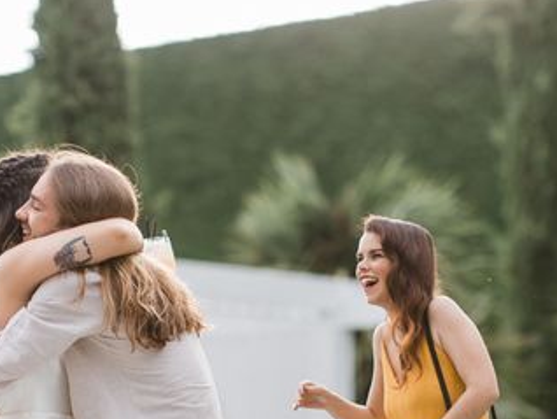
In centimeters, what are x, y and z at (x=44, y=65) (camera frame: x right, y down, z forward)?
(-155, -95, 1142)

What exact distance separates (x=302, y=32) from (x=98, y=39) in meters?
7.41

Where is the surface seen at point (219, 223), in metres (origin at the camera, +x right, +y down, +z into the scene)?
(-0.64, 0.15, 18.49)

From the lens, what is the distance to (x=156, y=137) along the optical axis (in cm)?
1910

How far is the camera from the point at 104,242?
338 centimetres

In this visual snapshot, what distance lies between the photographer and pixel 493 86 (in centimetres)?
1722

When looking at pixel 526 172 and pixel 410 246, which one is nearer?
pixel 410 246

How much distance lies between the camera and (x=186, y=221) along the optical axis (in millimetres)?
18681

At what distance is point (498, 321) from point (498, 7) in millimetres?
2990

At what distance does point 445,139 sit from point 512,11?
354 centimetres

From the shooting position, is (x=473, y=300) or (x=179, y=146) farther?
(x=179, y=146)

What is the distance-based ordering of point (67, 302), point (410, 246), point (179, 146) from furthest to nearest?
1. point (179, 146)
2. point (410, 246)
3. point (67, 302)

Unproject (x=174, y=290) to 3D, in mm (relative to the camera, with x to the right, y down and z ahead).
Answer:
(-213, 165, 3481)

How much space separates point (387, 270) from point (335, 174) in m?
13.9

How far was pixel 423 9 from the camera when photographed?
17.8m

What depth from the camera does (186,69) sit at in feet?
62.7

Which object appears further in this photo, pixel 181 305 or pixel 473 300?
pixel 473 300

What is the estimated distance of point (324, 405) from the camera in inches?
167

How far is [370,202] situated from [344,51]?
154 inches

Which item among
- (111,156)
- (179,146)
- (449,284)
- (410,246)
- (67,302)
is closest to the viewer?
(67,302)

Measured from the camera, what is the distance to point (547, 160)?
44.8 feet

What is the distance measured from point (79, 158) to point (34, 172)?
32 centimetres

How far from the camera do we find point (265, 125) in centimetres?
1867
